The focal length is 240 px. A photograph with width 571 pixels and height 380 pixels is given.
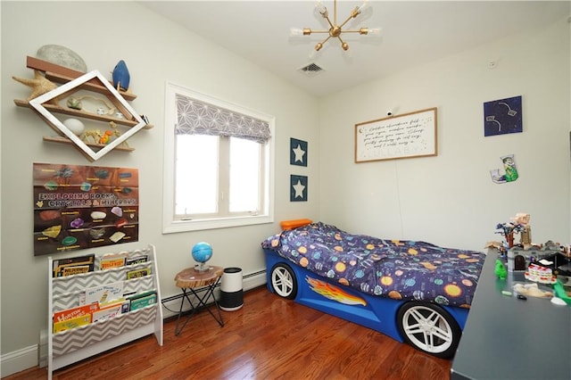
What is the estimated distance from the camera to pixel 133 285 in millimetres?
1771

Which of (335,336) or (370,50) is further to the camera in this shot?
(370,50)

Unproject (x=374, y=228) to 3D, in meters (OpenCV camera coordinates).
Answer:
(1.21, 0.53, 3.22)

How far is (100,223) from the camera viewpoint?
1788 millimetres

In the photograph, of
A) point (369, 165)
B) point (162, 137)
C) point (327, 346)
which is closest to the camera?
point (327, 346)

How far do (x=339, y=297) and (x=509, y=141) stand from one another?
2.28 meters

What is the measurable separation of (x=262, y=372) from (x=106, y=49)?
262 centimetres

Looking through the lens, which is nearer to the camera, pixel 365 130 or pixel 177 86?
pixel 177 86

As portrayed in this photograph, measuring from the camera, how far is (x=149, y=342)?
180 cm

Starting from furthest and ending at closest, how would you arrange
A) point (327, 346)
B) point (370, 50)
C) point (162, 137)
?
1. point (370, 50)
2. point (162, 137)
3. point (327, 346)

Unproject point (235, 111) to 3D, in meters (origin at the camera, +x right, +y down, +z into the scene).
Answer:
(-0.58, -0.91, 2.71)

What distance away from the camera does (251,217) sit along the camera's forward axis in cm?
287

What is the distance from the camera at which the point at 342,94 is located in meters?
3.59

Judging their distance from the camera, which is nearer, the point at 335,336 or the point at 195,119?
the point at 335,336

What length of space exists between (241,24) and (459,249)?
126 inches

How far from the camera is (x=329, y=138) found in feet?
12.3

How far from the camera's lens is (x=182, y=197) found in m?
2.38

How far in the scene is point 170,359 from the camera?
1631mm

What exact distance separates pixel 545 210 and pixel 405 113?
65.0 inches

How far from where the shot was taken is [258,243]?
294 centimetres

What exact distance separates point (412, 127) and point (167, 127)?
109 inches

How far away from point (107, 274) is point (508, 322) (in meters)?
2.19

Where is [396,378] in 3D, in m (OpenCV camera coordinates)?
(0.69, 1.18, 1.47)
